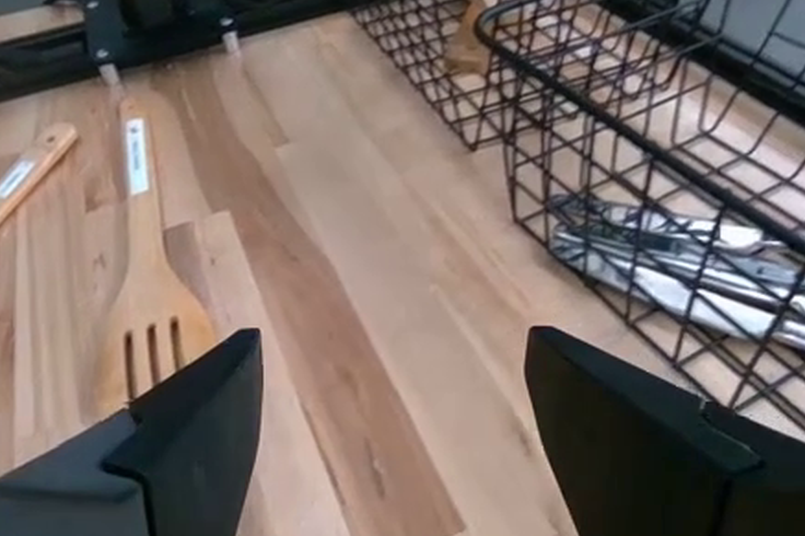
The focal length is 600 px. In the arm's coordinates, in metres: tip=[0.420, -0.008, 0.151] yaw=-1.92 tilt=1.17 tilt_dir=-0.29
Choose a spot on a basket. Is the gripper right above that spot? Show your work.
Basket: pixel (711, 118)
Where the gripper would land: below the image
Error right in the image ≈ 0.212 m
Error up in the image ≈ 0.283 m
Image right, in the arm's axes = (cos(yaw), sin(yaw)) = (cos(-1.92), sin(-1.92)) = (-0.342, -0.940)
Image up, in the arm's axes = (-sin(yaw), cos(yaw)) = (0.940, -0.342)
Move = error right · image right + error up · image up = 0.212 · (-0.342, -0.940) + 0.283 · (0.940, -0.342) = (0.194, -0.296) m
New position = tip + move = (0.420, -0.008) + (0.194, -0.296) = (0.614, -0.304) m
Distance to move = √(0.194² + (-0.296)²) = 0.354 m
Lined up (within 0.02 m)? 0.354 ≥ 0.02, so no
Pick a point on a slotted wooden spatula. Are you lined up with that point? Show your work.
Slotted wooden spatula: pixel (159, 321)
Where the gripper would land: below the image
Error right in the image ≈ -0.131 m
Error up in the image ≈ 0.132 m
Image right, in the arm's axes = (cos(yaw), sin(yaw)) = (cos(-1.92), sin(-1.92)) = (-0.342, -0.940)
Image up, in the arm's axes = (-sin(yaw), cos(yaw)) = (0.940, -0.342)
Move = error right · image right + error up · image up = -0.131 · (-0.342, -0.940) + 0.132 · (0.940, -0.342) = (0.169, 0.078) m
New position = tip + move = (0.420, -0.008) + (0.169, 0.078) = (0.589, 0.070) m
Distance to move = √(0.169² + 0.078²) = 0.186 m
Lined up (within 0.02 m)? 0.186 ≥ 0.02, so no
